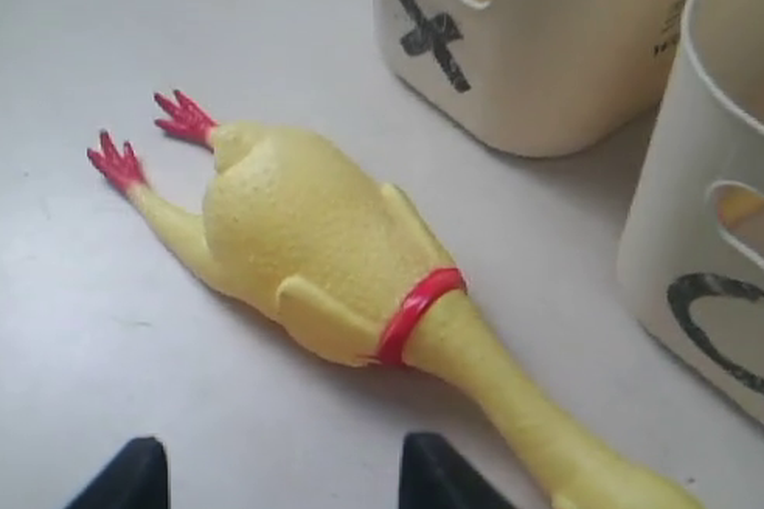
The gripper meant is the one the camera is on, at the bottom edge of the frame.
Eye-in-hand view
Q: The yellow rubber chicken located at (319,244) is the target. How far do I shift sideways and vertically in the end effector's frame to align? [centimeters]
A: right: 1.8 centimeters / down: 2.4 centimeters
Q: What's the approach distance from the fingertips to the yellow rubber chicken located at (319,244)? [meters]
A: 0.205 meters
